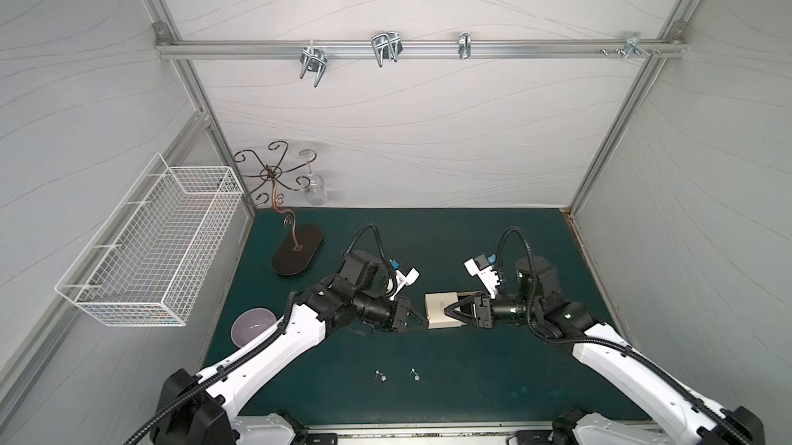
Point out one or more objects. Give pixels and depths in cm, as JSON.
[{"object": "aluminium crossbar rail", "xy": [164, 49], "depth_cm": 78.3}, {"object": "black metal jewelry stand", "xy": [289, 261], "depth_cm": 107.3}, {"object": "clear glass cup", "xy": [315, 192], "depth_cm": 101.7}, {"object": "white wire basket", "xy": [146, 265], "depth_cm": 69.2}]
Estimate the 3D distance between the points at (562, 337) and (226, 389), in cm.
50.5
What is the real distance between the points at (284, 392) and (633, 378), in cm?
73.7
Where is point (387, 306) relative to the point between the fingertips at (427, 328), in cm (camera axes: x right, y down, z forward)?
-8.2, -5.6, -5.0
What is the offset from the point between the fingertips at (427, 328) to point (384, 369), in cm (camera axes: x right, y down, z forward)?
-9.8, 14.3, 15.0
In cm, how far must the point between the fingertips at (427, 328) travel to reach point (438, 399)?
23.8
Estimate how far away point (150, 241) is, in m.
0.718
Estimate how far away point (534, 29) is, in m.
0.815
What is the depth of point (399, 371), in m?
0.861
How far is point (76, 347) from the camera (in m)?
0.610
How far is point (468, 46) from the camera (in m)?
0.788
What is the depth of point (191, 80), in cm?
86.9
